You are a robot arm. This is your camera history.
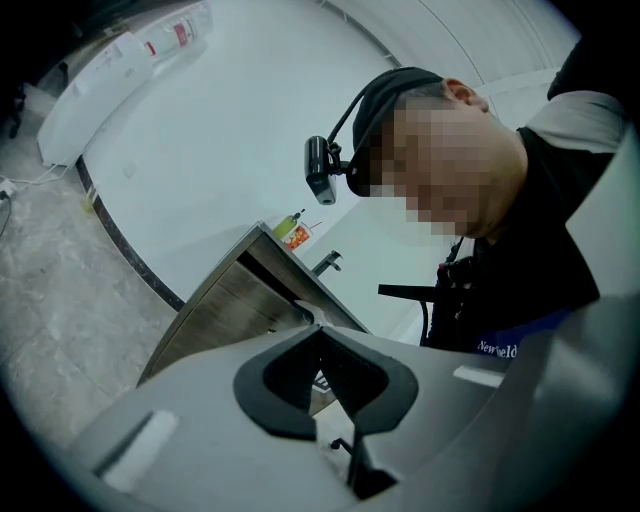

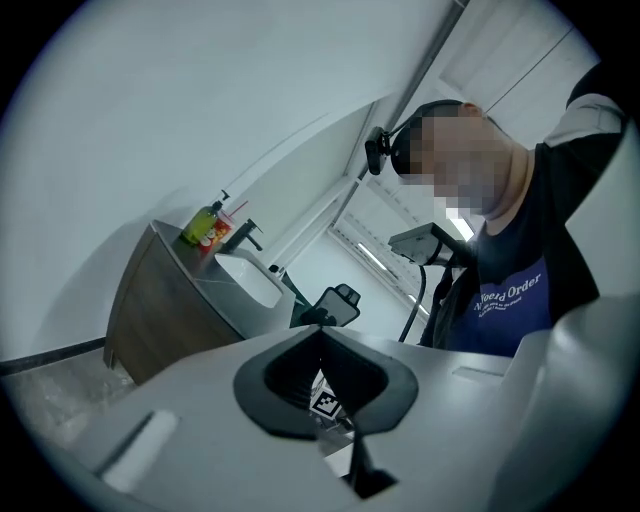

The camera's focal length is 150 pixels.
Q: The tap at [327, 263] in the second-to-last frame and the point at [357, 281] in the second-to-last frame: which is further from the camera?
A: I think the point at [357, 281] in the second-to-last frame.
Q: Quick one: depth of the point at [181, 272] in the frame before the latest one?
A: Estimated at 63.8 cm.
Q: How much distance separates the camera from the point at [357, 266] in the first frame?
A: Approximately 116.8 cm.
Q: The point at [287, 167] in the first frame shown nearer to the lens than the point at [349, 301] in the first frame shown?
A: Yes.
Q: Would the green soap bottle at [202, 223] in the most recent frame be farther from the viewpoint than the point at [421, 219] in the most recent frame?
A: No.
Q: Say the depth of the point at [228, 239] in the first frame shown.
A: About 69.6 cm.
